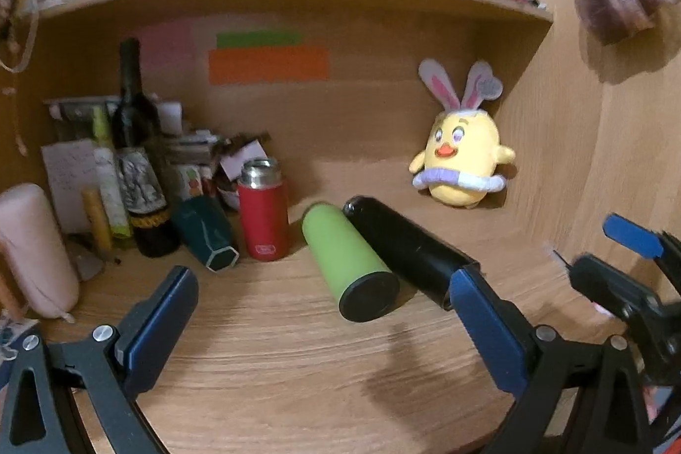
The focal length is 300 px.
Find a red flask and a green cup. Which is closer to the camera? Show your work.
Red flask: at (260, 185), depth ≈ 34.9 cm
Green cup: at (364, 287), depth ≈ 27.1 cm
Compare the depths: 27.1 < 34.9
Closer: green cup
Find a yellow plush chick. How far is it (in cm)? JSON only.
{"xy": [460, 158], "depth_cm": 47.5}
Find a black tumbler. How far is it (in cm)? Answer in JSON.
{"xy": [411, 251], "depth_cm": 32.4}
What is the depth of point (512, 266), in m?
0.358
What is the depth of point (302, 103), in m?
0.535
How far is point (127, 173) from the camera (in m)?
0.321
